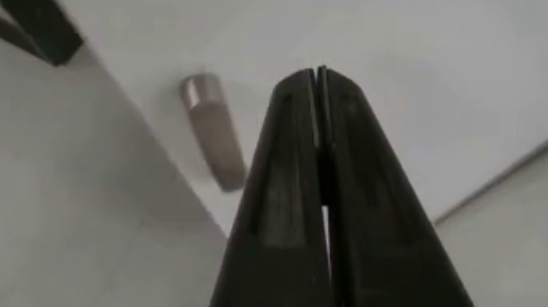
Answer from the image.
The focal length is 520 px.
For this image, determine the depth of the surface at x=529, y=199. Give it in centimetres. About 100.7 centimetres.
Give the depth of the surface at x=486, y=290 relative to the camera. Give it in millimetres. Around 964 millimetres.
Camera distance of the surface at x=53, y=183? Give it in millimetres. About 1091 millimetres from the camera.
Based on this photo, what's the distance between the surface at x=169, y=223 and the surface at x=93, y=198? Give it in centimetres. Around 17.2 centimetres.
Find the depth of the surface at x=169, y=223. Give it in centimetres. That's 104.6 centimetres.
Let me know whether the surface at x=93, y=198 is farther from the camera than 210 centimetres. No
